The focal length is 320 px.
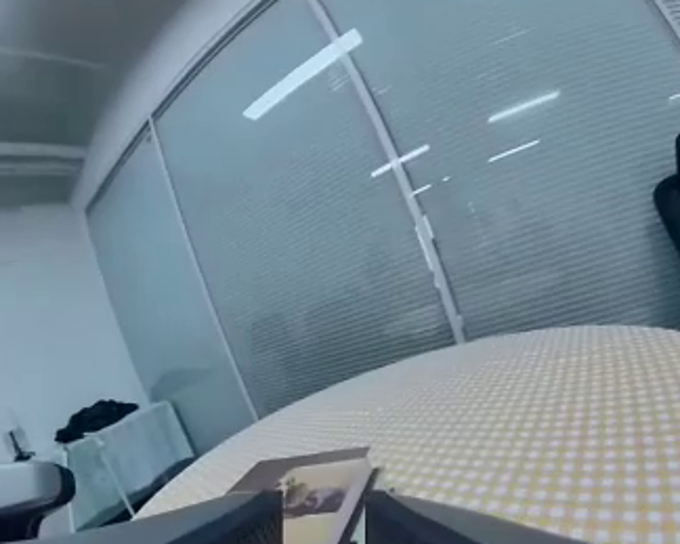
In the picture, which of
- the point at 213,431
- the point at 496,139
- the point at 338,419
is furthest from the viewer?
the point at 213,431

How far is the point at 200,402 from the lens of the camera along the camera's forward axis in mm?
1698

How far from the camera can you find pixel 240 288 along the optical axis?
1465 millimetres

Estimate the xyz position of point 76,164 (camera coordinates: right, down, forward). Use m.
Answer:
(-2.012, -0.930, 2.051)

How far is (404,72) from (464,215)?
0.551 meters

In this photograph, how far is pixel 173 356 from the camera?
176.2 cm

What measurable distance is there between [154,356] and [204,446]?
0.694 metres

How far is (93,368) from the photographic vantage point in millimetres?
1868

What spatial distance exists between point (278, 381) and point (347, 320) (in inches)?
19.31

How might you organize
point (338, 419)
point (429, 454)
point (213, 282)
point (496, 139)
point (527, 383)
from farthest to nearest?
point (213, 282), point (496, 139), point (338, 419), point (527, 383), point (429, 454)

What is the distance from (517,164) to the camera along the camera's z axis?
37.24 inches

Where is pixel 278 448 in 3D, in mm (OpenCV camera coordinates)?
(-120, 338, 544)

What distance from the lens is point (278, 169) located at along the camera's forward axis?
1323 mm

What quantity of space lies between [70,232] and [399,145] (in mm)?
2537

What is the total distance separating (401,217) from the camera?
3.668ft

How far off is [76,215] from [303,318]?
2287 millimetres

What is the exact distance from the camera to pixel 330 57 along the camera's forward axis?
46.58 inches

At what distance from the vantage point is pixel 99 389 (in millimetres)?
1844

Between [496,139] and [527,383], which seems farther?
[496,139]

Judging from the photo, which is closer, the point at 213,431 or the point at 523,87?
the point at 523,87

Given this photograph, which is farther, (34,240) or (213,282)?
(34,240)

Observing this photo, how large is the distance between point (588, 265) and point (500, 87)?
62.3 cm

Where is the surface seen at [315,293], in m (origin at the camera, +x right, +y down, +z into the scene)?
(-0.098, 0.083, 1.289)
